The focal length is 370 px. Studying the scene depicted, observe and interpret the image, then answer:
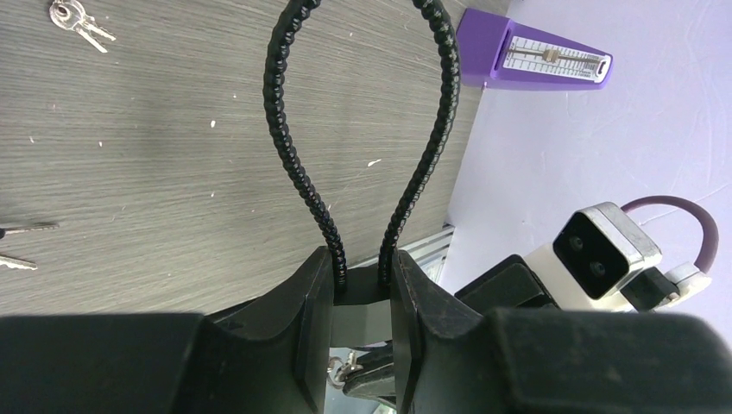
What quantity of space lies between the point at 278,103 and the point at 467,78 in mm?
519

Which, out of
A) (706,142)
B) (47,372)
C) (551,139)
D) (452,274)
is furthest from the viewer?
(452,274)

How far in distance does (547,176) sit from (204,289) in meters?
0.597

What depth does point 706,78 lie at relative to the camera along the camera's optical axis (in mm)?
528

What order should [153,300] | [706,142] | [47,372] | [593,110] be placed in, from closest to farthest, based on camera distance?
1. [47,372]
2. [153,300]
3. [706,142]
4. [593,110]

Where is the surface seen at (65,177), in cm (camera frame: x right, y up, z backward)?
(-19.4, 2.0, -23.8)

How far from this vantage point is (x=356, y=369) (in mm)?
182

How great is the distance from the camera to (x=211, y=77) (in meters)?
0.287

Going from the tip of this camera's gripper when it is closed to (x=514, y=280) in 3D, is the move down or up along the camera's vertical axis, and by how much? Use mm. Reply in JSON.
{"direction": "down", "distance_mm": 24}

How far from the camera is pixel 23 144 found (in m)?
0.216

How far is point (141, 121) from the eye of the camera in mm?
260

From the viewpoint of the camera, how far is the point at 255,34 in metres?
0.303

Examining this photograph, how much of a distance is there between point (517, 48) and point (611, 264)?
0.407m

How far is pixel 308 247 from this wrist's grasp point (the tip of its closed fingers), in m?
0.314

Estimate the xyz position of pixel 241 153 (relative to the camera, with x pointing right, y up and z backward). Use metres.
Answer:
(-0.112, 0.049, -0.333)

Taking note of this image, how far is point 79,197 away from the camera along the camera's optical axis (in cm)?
24.8

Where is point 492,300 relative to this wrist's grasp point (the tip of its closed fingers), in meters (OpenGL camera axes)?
(0.076, -0.035, -0.065)

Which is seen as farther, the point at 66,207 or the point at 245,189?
the point at 245,189

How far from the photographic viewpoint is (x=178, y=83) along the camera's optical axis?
0.886ft

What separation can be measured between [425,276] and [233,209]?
28.2 centimetres

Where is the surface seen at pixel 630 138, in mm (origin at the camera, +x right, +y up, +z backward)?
(425, 111, -593)

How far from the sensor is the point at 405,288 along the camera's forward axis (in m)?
0.096

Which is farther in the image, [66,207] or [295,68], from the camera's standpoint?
[295,68]

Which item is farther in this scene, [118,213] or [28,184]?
[118,213]

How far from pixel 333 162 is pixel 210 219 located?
156 millimetres

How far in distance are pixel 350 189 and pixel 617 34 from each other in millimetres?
498

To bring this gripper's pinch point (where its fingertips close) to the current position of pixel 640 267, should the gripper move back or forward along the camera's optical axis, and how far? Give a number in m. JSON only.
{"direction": "forward", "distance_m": 0.039}
